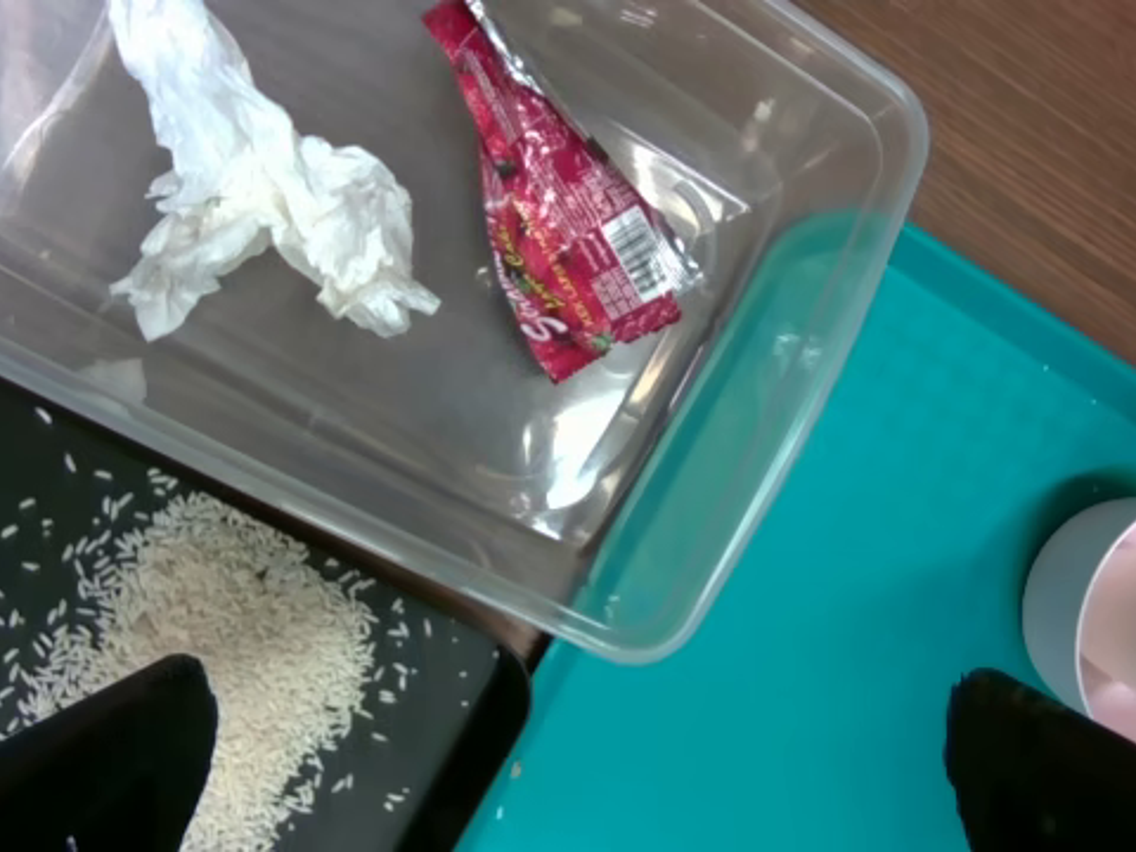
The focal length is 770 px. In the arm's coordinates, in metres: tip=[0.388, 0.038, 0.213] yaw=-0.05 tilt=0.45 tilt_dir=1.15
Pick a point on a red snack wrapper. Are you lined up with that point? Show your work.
Red snack wrapper: pixel (595, 263)
Where the gripper would land: (487, 490)
Error right in the picture ≈ 0.038 m
Error up in the picture ≈ 0.087 m
Picture right, in the arm's axes = (cos(yaw), sin(yaw)) = (cos(-0.05), sin(-0.05)) = (0.999, -0.050)
Picture up, in the arm's axes = (-sin(yaw), cos(yaw)) = (0.050, 0.999)
Move = error right × picture right + error up × picture up = 0.038 × (0.999, -0.050) + 0.087 × (0.050, 0.999) = (0.042, 0.085) m
Target = tip + move = (0.388, 0.038) + (0.042, 0.085) = (0.430, 0.123) m
Distance to move = √(0.042² + 0.085²) = 0.095 m
Lined up (within 0.02 m)? 0.095 ≥ 0.02, so no
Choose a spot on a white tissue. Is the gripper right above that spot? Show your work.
White tissue: pixel (259, 190)
Where the gripper would land: (487, 490)
Error right in the picture ≈ -0.074 m
Error up in the picture ≈ 0.101 m
Picture right, in the arm's axes = (cos(yaw), sin(yaw)) = (cos(-0.05), sin(-0.05)) = (0.999, -0.050)
Picture up, in the arm's axes = (-sin(yaw), cos(yaw)) = (0.050, 0.999)
Move = error right × picture right + error up × picture up = -0.074 × (0.999, -0.050) + 0.101 × (0.050, 0.999) = (-0.069, 0.105) m
Target = tip + move = (0.388, 0.038) + (-0.069, 0.105) = (0.319, 0.143) m
Distance to move = √((-0.069)² + 0.105²) = 0.126 m
Lined up (within 0.02 m)? 0.126 ≥ 0.02, so no
